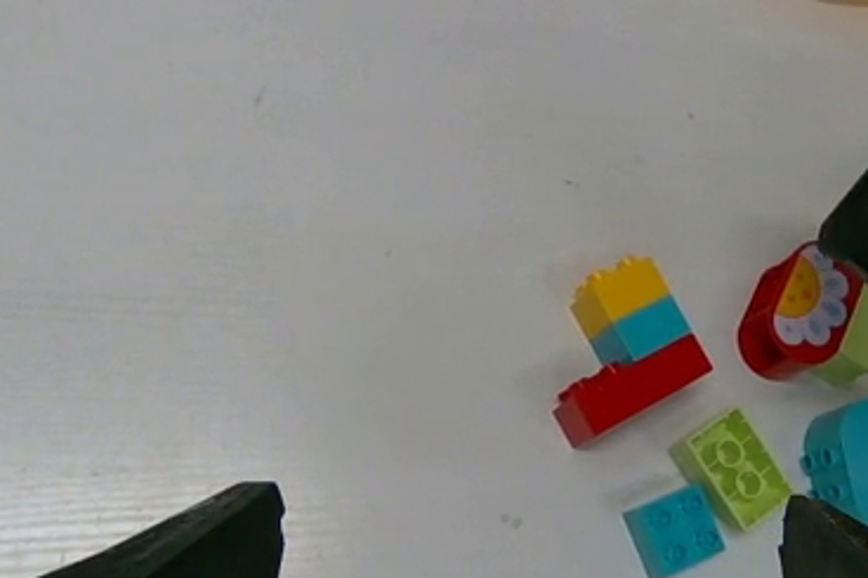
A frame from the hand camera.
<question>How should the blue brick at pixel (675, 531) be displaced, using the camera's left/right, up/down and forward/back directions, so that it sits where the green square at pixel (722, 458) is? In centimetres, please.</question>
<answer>right: 2.3 cm / up: 3.0 cm / forward: 1.8 cm</answer>
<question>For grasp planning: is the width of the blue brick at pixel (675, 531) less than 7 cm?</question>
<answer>yes</answer>
